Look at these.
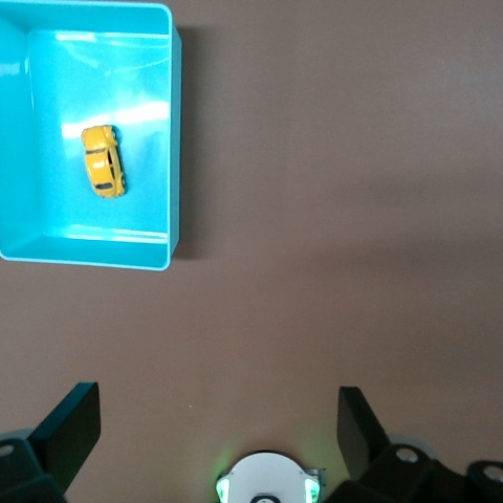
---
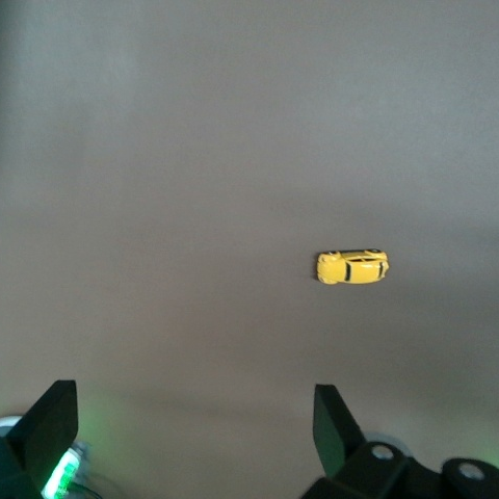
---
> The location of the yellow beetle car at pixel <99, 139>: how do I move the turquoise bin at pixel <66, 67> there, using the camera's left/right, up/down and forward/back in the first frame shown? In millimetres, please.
49 mm right / 104 mm down / 4 mm back
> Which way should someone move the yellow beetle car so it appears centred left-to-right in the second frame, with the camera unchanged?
left
